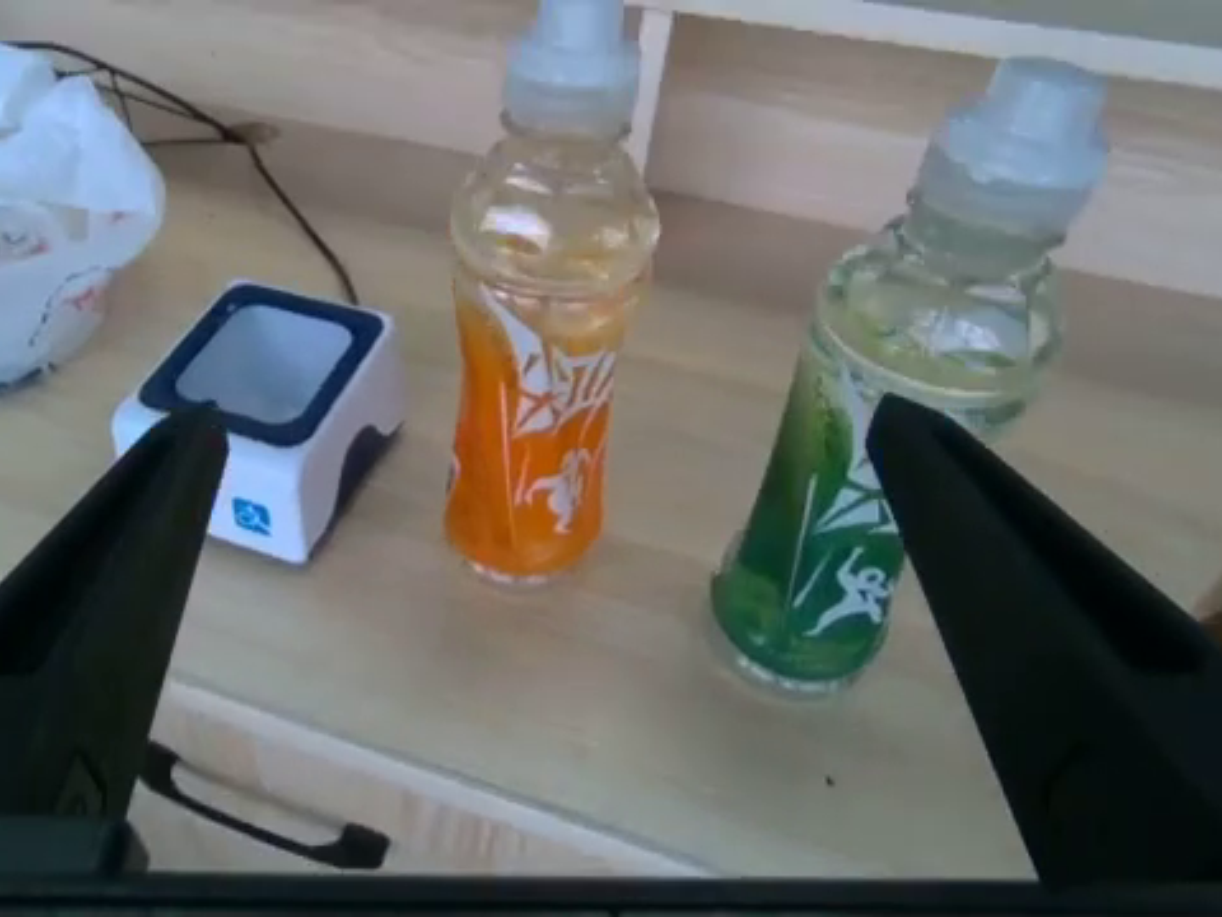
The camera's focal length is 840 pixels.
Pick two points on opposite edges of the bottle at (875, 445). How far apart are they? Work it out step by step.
Actual size ≈ 22.3 cm
Opposite edges: (759, 679), (1066, 64)
Size in the image = sqrt((1066 - 759)^2 + (679 - 64)^2) = 687 px
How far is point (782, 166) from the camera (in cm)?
60.8
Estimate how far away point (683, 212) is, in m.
0.629
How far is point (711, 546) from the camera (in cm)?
39.4
